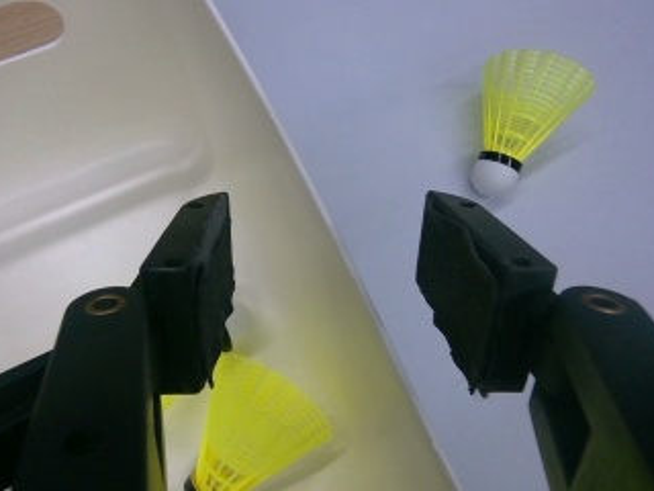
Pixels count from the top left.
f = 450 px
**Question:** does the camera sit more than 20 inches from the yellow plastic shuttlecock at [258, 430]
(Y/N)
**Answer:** N

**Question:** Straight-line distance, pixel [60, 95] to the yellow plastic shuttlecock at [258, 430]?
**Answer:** About 7.6 inches, straight-line.

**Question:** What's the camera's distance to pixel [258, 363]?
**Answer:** Depth: 9.6 inches.

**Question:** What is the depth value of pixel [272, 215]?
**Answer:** The camera is 10.7 inches from pixel [272, 215].

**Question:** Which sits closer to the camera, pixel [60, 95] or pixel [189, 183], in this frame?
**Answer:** Pixel [60, 95].

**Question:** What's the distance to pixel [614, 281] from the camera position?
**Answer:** About 11.4 inches from the camera.

